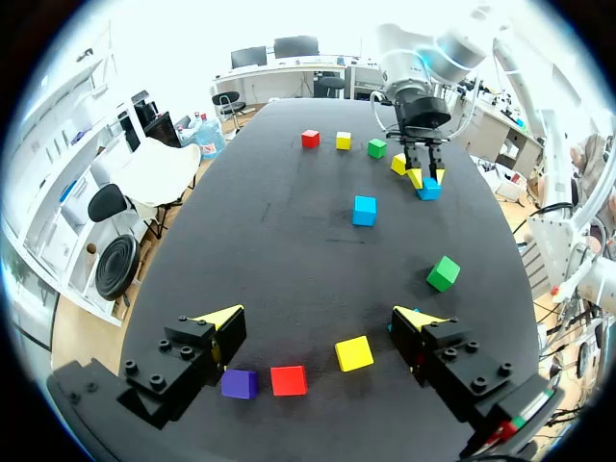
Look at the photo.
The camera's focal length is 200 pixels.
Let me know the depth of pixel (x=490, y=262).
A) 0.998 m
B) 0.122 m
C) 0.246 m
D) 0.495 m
C
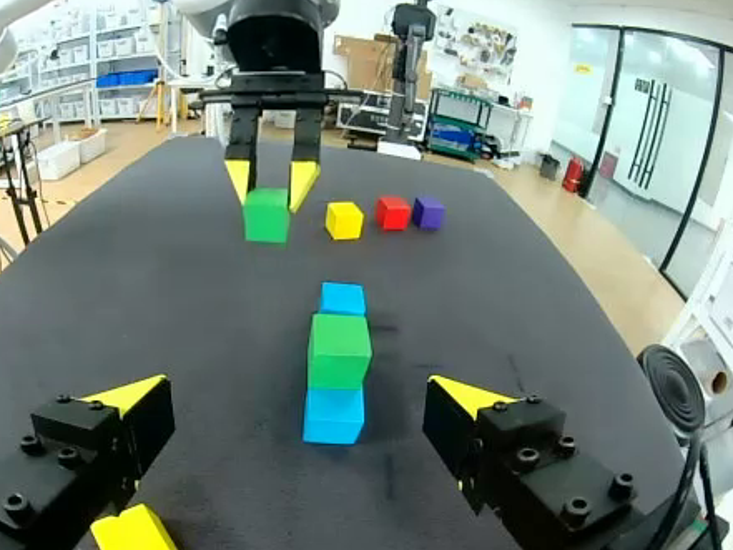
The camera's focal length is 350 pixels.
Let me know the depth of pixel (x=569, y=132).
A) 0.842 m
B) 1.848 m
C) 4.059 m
C
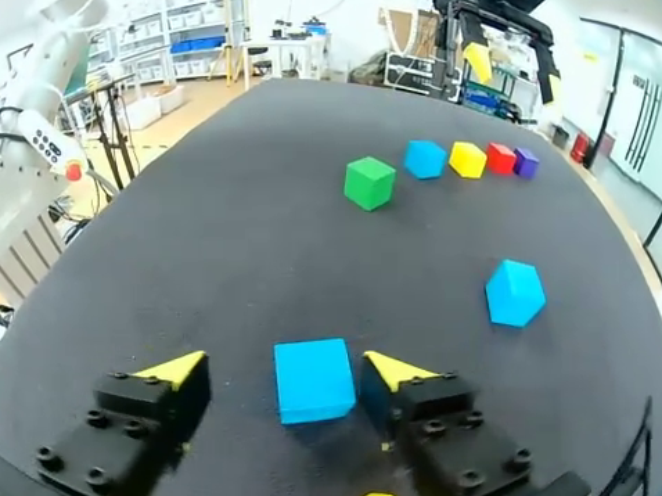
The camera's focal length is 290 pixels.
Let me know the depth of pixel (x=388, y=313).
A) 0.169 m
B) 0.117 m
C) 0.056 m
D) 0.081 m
A
